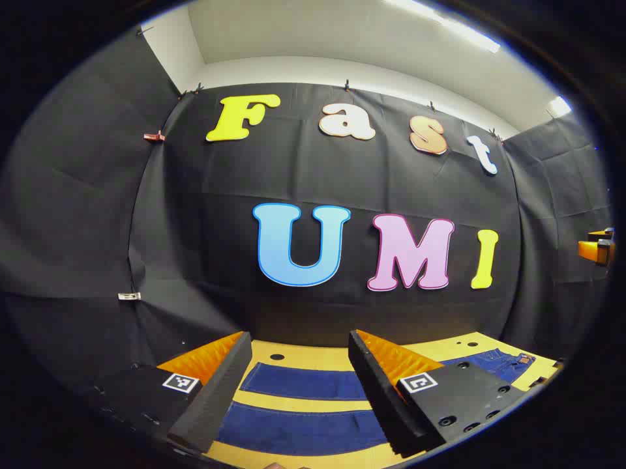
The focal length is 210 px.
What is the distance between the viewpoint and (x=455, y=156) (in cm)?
78.5

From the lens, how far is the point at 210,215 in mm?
737

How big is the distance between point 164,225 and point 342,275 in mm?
747

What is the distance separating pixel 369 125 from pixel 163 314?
50.73 inches

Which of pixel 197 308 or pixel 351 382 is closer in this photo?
pixel 351 382

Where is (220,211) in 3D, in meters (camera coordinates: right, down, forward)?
(-0.352, -0.102, 0.739)

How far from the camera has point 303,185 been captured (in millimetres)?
755

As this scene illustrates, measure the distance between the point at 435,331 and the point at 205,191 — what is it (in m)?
1.186

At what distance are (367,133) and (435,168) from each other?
35.2 cm

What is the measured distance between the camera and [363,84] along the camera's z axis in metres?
0.895

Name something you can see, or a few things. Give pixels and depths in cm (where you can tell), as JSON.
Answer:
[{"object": "yellow table", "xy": [302, 355], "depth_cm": 67.7}, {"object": "waist", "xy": [505, 361]}, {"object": "jeans", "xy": [302, 429]}]

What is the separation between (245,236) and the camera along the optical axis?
737 millimetres

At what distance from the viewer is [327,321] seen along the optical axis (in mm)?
725

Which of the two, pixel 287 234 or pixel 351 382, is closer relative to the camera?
pixel 351 382

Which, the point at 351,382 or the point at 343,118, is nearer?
the point at 351,382

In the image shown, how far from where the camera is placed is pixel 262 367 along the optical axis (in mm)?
557

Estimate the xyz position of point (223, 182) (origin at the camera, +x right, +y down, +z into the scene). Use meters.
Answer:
(-0.349, -0.235, 0.748)

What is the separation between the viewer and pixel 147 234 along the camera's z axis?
666 mm
